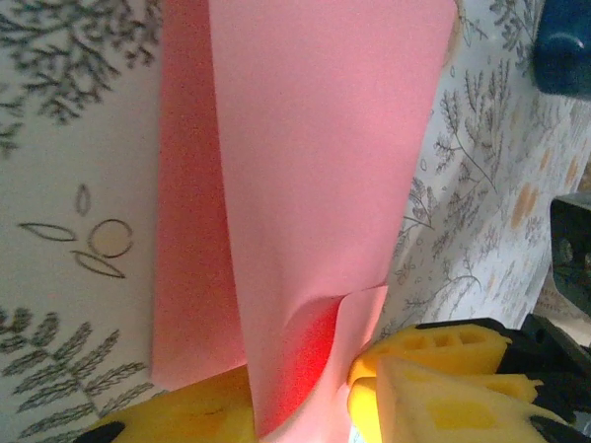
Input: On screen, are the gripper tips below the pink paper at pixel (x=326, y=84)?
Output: yes
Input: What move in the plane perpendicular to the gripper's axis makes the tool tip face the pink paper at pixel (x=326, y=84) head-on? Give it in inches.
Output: left: 0.0, up: 2.5
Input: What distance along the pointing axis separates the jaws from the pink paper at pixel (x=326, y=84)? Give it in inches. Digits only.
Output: 1.3
